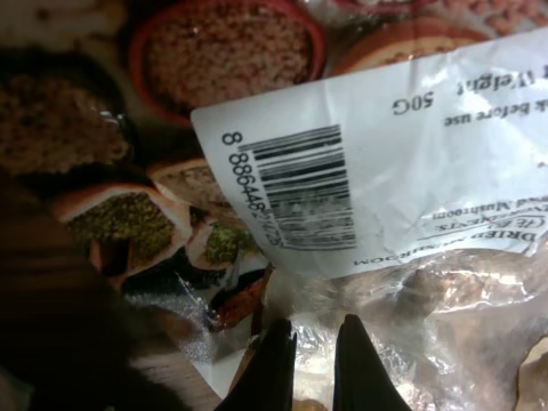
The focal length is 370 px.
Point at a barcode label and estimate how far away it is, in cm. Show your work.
Position in the image: (298, 159)
Endpoints: (267, 198), (348, 186)
Span in pixels = √((348 − 267)² + (198 − 186)²) = 82 px
Actual span ≈ 1.4 cm
Distance from the camera = focal length × actual span / span in pixels = 370 × 1.4 / 82 = 6.3 cm
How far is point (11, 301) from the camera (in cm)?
6.0
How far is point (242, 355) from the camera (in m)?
0.091
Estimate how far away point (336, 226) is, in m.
0.070
